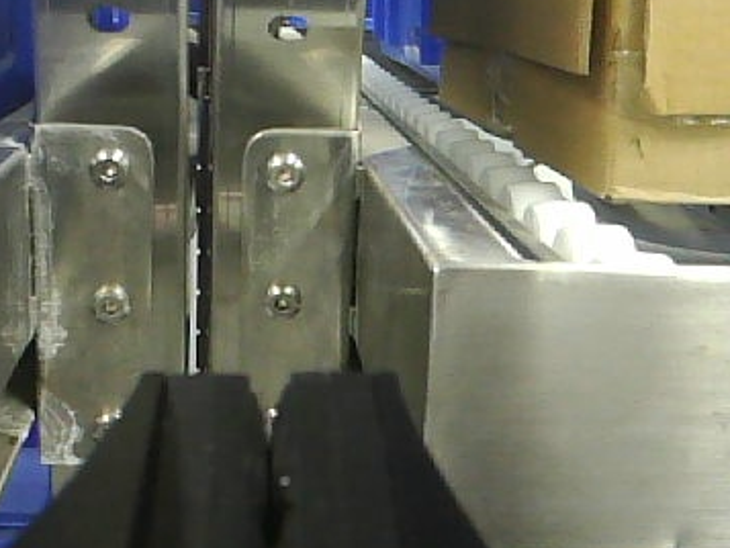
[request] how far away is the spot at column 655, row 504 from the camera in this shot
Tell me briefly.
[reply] Around 23.5 cm.
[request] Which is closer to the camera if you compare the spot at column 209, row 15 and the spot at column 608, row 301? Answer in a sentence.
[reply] It looks like the spot at column 608, row 301 is nearer.
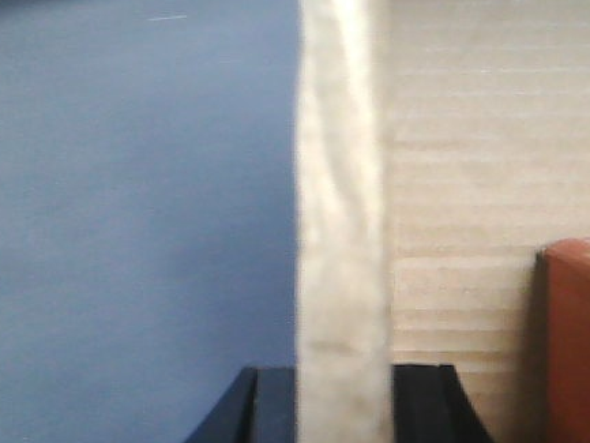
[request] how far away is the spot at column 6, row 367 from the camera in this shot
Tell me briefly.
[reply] Around 47.8 cm.
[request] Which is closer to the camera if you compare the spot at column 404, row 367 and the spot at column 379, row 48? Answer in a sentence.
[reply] It looks like the spot at column 379, row 48 is nearer.
